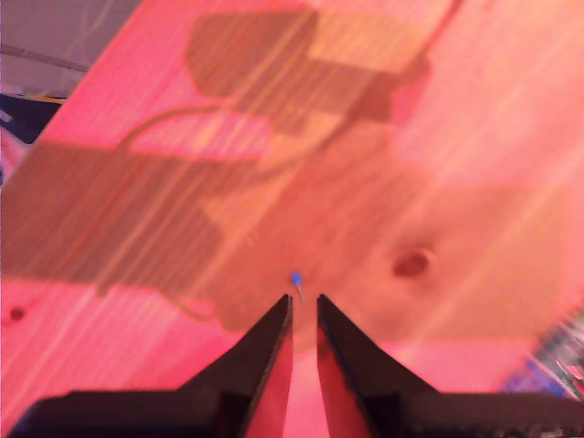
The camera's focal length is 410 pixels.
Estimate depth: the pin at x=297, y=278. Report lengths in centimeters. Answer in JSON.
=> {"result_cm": 18}
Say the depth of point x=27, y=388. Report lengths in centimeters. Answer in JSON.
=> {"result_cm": 18}
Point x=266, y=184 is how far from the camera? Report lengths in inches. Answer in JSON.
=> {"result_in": 7}
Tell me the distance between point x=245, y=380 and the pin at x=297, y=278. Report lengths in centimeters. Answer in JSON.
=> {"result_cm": 10}
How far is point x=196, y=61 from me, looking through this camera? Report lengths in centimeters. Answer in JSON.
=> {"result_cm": 16}
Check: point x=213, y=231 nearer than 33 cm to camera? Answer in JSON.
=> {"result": true}
